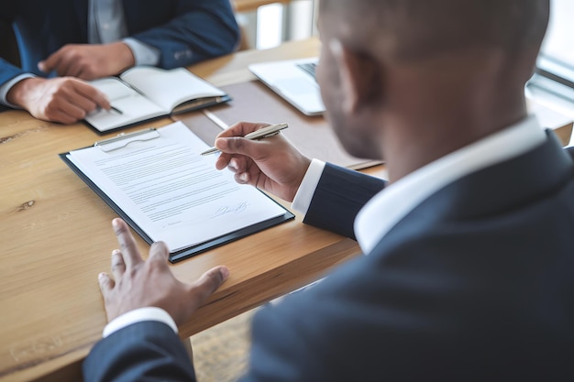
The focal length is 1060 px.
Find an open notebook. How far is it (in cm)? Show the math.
Location: (151, 95)
Opposite edges: (87, 115), (221, 90)
Span in the image = √((221 − 87)² + (115 − 90)²) = 136 px
Real span ≈ 25.2 cm
Depth = focal length × real span ÷ span in the image = 1060 × 25.2 ÷ 136 = 196.4 cm
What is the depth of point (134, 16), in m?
2.273
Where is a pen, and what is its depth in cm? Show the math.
Location: (256, 135)
Opposite edges: (202, 154), (286, 125)
Span in the image = √((286 − 202)² + (154 − 125)²) = 89 px
Real span ≈ 13.9 cm
Depth = focal length × real span ÷ span in the image = 1060 × 13.9 ÷ 89 = 165.6 cm
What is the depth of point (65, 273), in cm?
147.1
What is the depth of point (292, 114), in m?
1.914
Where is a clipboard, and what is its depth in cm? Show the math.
Location: (137, 229)
Opposite edges: (59, 154), (255, 233)
Span in the image = √((255 − 59)² + (233 − 154)²) = 211 px
Real span ≈ 31.6 cm
Depth = focal length × real span ÷ span in the image = 1060 × 31.6 ÷ 211 = 158.7 cm
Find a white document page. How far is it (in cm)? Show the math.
Location: (174, 188)
Opposite edges: (70, 153), (279, 215)
Span in the image = √((279 − 70)² + (215 − 153)²) = 218 px
Real span ≈ 33.7 cm
Depth = focal length × real span ÷ span in the image = 1060 × 33.7 ÷ 218 = 163.9 cm
